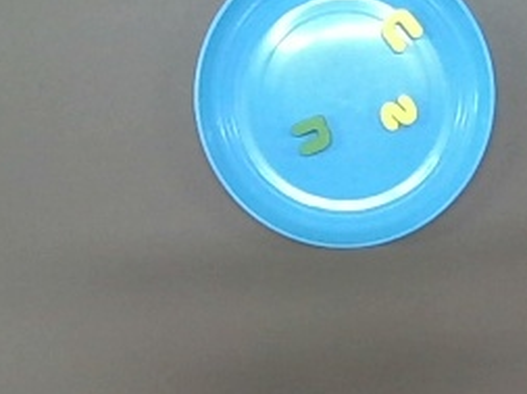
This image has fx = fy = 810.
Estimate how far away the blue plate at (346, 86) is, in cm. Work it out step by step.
Real size ≈ 19.6 cm
Opposite edges: (194, 95), (492, 95)
Size in the image = 492 − 194 = 298 px
Depth = focal length × real size / size in the image = 810 × 19.6 / 298 = 53.3 cm
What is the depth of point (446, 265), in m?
0.58
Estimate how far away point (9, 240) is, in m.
0.58
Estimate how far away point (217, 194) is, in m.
0.57
